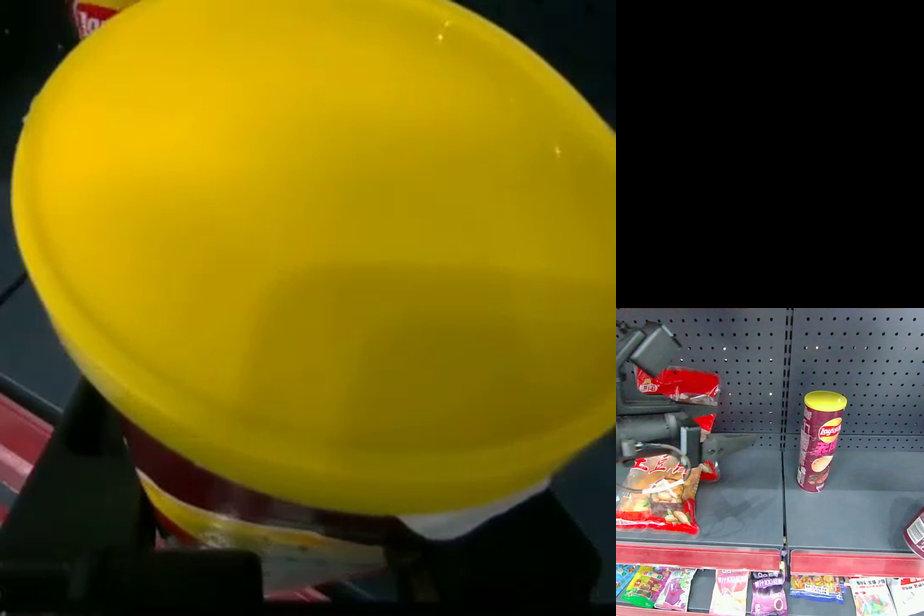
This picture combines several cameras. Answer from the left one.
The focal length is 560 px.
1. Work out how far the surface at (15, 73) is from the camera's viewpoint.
From the lens, the surface at (15, 73) is about 19.4 inches away.
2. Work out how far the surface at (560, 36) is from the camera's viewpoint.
From the lens, the surface at (560, 36) is about 13.5 inches away.
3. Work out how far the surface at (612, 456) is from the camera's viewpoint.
From the lens, the surface at (612, 456) is about 12.6 inches away.
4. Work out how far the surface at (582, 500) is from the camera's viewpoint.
From the lens, the surface at (582, 500) is about 11.9 inches away.
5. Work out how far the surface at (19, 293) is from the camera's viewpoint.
From the lens, the surface at (19, 293) is about 13.6 inches away.
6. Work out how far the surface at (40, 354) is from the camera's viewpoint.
From the lens, the surface at (40, 354) is about 12.5 inches away.
